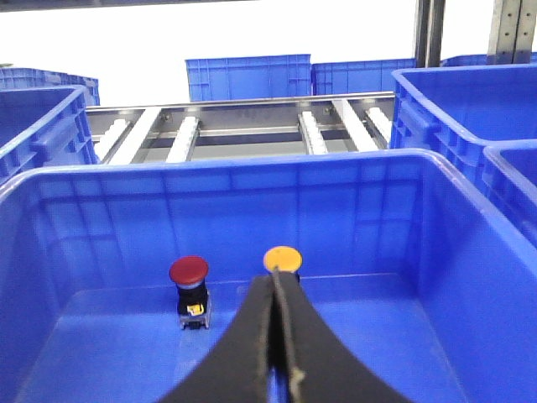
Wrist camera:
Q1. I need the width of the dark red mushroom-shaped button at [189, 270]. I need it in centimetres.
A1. 3.8 cm

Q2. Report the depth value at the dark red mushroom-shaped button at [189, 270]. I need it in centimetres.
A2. 41.2 cm

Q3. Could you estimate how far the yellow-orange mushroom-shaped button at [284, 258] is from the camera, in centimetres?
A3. 41.7 cm

